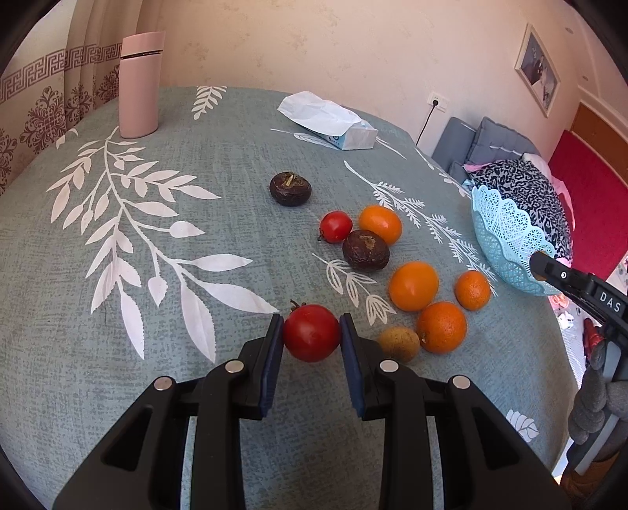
> If a sensor reports each object's distance from the lens in meters, which reading would be higher, the red tomato at (310,330) or the orange fruit at (413,285)?
the orange fruit
> If the picture were rotated 270 degrees clockwise, would the pink bottle at (138,108) appear above or below the orange fruit at (413,285)?
below
> Reading the image line by line, starting at the top like a page of text, which of the orange fruit at (413,285) or the pink bottle at (138,108) comes earlier?
the pink bottle
> If sunlight bounced off a mirror at the pink bottle at (138,108) and landed on the red tomato at (310,330), which way in the frame would the reflected light travel, right or left?
right
> If the orange fruit at (413,285) were perfectly sharp in this shot, would any blur on the red tomato at (310,330) come from it being behind the focus or in front of the focus?
in front of the focus
> Leave the leftmost of the two items and take the other. Which one gets taken, the red tomato at (310,330) or the orange fruit at (413,285)?
the orange fruit
